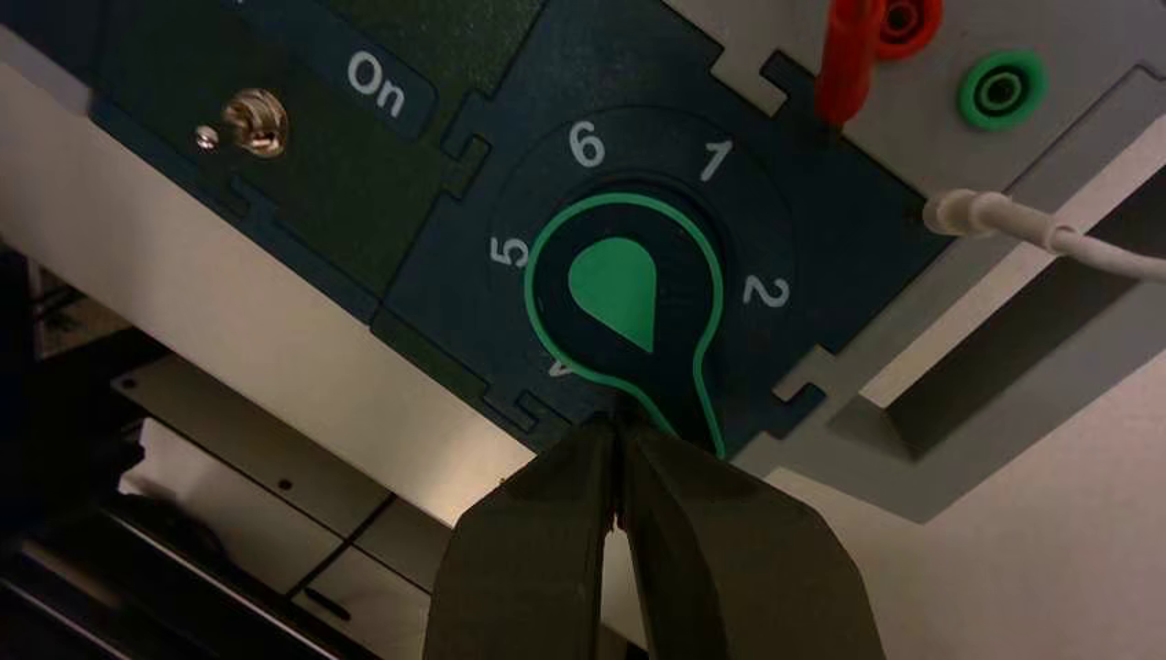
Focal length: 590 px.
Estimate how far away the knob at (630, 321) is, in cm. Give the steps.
Actual size: about 4.0 cm
Edge pixels: (531, 321), (719, 321)
Size in pixels = 719 - 531 = 188 px
Distance from the camera = focal length * actual size / size in pixels = 590 * 4.0 / 188 = 12.6 cm
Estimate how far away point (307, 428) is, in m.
0.301
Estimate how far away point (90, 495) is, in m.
0.335
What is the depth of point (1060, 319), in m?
0.127
